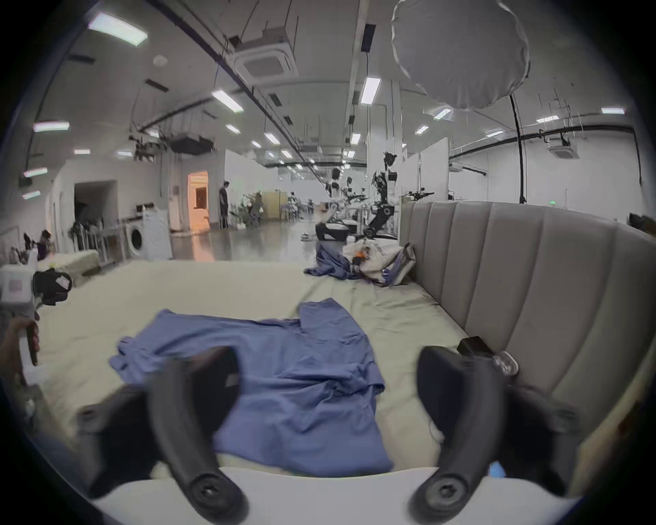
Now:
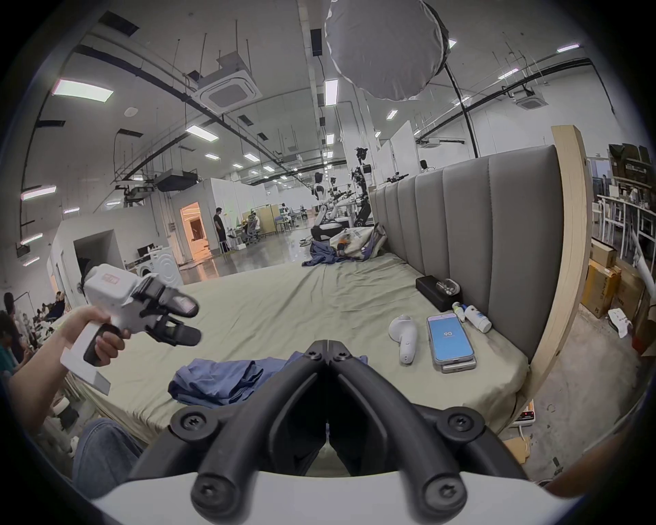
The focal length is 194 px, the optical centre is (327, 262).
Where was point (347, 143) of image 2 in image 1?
[371, 147]
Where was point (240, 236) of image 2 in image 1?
[242, 215]
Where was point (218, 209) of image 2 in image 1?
[226, 183]
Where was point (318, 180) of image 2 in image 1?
[335, 177]
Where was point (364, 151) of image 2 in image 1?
[392, 157]
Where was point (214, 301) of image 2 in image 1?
[186, 296]
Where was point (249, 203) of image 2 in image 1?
[258, 184]
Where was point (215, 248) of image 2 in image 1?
[214, 221]
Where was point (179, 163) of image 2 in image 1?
[198, 127]
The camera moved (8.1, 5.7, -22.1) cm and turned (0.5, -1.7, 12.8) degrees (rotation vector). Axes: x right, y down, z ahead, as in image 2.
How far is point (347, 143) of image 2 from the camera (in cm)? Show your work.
Same point in image 1: (371, 147)
Lens distortion: too large to triangulate
Depth by eye ≈ 556.5 cm
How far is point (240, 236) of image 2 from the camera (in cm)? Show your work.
Same point in image 1: (242, 215)
Lens distortion: too large to triangulate
Depth by eye ≈ 648.1 cm
